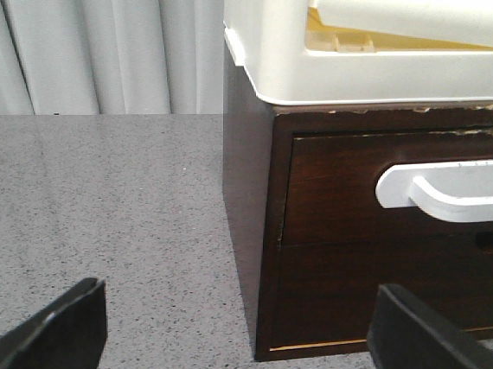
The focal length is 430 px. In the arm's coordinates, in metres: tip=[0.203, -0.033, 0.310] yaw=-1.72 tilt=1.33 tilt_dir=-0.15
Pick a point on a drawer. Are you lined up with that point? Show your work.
Drawer: pixel (333, 206)
Where the gripper would land if it went straight down: below the picture
Gap right in the picture ≈ 0.060 m
Gap up in the picture ≈ 0.138 m
Picture right, in the arm's axes = (cos(yaw), sin(yaw)) = (cos(-1.72), sin(-1.72)) = (-0.149, -0.989)
Picture up, in the arm's axes = (-sin(yaw), cos(yaw)) = (0.989, -0.149)
Move = gap right × picture right + gap up × picture up = 0.060 × (-0.149, -0.989) + 0.138 × (0.989, -0.149) = (0.128, -0.080) m
Goal = tip + move = (0.203, -0.033) + (0.128, -0.080) = (0.331, -0.113) m
Distance to move = √(0.128² + (-0.080)²) = 0.151 m
Lined up (within 0.02 m)? 0.151 ≥ 0.02, so no
